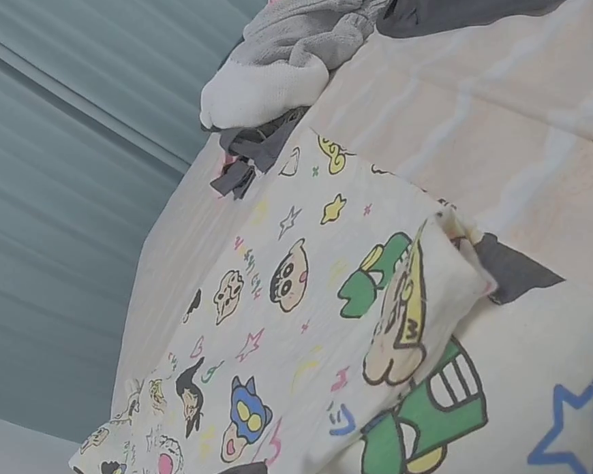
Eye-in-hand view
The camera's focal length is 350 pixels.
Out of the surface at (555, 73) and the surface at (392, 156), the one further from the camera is the surface at (392, 156).
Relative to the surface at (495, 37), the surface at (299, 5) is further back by 23 cm.
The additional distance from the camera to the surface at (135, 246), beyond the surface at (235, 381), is 136 cm.
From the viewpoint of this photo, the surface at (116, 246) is 155 cm away.
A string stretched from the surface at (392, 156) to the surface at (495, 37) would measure 11 cm.
